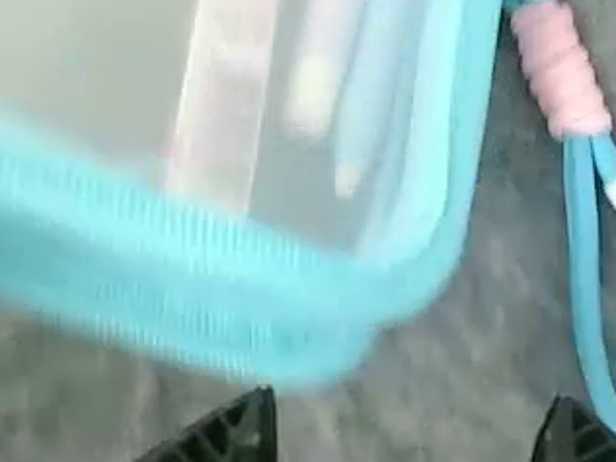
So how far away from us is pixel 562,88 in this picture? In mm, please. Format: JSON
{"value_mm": 225}
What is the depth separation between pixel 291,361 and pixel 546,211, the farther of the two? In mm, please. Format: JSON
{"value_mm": 34}
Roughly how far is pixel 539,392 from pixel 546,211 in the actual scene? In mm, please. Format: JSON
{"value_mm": 47}
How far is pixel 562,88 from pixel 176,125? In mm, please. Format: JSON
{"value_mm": 99}
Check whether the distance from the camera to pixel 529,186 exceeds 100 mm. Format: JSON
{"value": true}
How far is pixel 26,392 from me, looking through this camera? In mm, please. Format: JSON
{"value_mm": 225}
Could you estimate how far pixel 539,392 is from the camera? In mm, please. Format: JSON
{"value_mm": 222}
